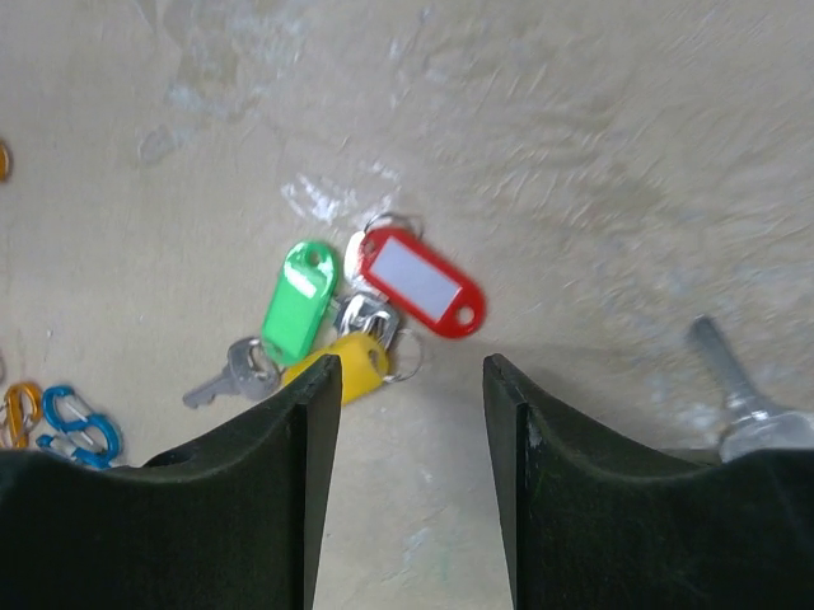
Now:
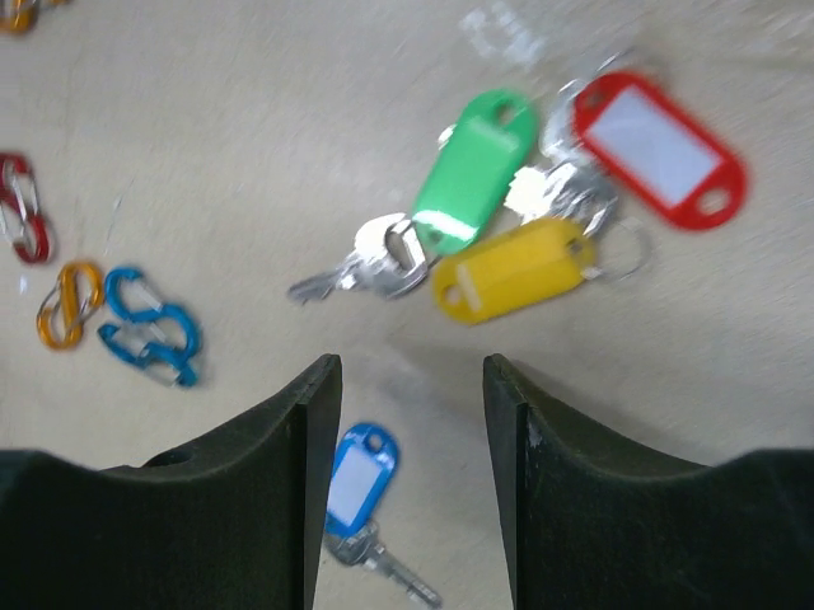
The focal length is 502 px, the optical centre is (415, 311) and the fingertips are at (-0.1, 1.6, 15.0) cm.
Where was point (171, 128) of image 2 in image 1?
[86, 274]
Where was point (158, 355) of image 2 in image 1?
[83, 459]
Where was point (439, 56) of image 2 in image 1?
[269, 216]
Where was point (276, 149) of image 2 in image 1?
[164, 288]
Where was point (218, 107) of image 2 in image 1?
[120, 257]
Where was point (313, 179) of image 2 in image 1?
[192, 310]
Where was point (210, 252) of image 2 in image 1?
[123, 369]
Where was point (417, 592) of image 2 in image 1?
out of view
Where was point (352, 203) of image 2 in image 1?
[222, 328]
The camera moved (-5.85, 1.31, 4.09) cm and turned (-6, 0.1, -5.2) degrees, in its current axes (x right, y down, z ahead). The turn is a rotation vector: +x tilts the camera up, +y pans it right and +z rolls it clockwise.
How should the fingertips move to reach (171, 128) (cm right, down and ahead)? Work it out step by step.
In image 1: (86, 274)
Lens distortion: small
With the camera's turn undone = (86, 274) rotated by (6, -0.1, 5.2) degrees = (86, 190)
Shift in x = 86 − 171 = -85 px
Pixels from centre = 86 − 415 = -329 px
Depth = (focal length × move right − pixels from centre × move ahead) ÷ shift = (502 × (-5.85) − (-329) × 4.09) ÷ (-85) = (-2936.7 − (-1345.61)) ÷ (-85) = -1591.09 ÷ (-85) = 18.7 cm
Right of the camera = (x − centre x) × depth ÷ focal length = (171 − 415) × 18.7 ÷ 502 = -9.1 cm
Down from the camera = (y − centre y) × depth ÷ focal length = (128 − 311) × 18.7 ÷ 502 = -6.8 cm
From the fingertips = (right, down, depth) − fingertips = (-9.1, -6.8, 18.7) − (-0.1, 1.6, 15.0) = (-9.0, -8.4, 3.7) cm
Is that point where the fingertips would close? no
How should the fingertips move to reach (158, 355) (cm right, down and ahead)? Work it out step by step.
In image 1: (83, 459)
Lens distortion: small
With the camera's turn undone = (83, 459) rotated by (6, -0.1, 5.2) degrees = (80, 374)
Shift in x = 80 − 158 = -78 px
Pixels from centre = 80 − 415 = -335 px
Depth = (focal length × move right − pixels from centre × move ahead) ÷ shift = (502 × (-5.85) − (-335) × 4.09) ÷ (-78) = (-2936.7 − (-1370.15)) ÷ (-78) = -1566.55 ÷ (-78) = 20.1 cm
Right of the camera = (x − centre x) × depth ÷ focal length = (158 − 415) × 20.1 ÷ 502 = -10.3 cm
Down from the camera = (y − centre y) × depth ÷ focal length = (355 − 311) × 20.1 ÷ 502 = 1.8 cm
From the fingertips = (right, down, depth) − fingertips = (-10.3, 1.8, 20.1) − (-0.1, 1.6, 15.0) = (-10.2, 0.2, 5.1) cm
Is that point where the fingertips would close? no
